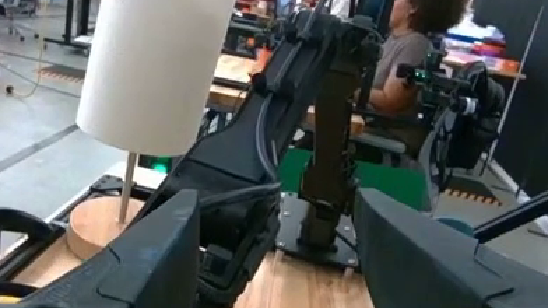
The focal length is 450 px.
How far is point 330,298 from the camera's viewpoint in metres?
0.639

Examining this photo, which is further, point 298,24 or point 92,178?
point 92,178

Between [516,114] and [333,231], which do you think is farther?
[516,114]

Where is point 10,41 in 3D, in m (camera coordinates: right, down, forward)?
(-3.232, -1.376, 5.236)

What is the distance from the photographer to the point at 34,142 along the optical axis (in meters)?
2.985

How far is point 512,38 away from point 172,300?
4.681m

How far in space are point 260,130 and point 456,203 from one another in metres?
3.304

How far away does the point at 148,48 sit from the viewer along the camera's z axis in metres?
0.491

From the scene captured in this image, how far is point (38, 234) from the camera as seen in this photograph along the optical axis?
588 millimetres

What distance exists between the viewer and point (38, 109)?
357.5 centimetres

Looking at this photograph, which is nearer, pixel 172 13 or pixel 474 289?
pixel 474 289

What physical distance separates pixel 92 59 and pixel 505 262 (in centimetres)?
53.0

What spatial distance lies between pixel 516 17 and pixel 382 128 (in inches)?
115.95

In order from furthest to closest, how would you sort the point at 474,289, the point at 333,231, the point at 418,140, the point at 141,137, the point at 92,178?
the point at 92,178 → the point at 418,140 → the point at 333,231 → the point at 141,137 → the point at 474,289

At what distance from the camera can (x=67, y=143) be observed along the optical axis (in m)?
3.104

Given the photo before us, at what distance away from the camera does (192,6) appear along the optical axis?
48.6 cm

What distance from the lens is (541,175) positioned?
345.5cm

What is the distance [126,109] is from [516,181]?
151.58 inches

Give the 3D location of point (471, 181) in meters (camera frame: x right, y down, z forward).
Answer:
(1.632, 0.222, 3.895)

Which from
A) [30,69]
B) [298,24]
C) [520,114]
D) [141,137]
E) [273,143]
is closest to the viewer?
[273,143]

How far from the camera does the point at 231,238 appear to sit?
28.2 cm

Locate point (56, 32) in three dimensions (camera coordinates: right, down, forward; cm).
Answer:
(-282.7, -156.9, 560.0)

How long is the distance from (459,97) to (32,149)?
2580 millimetres
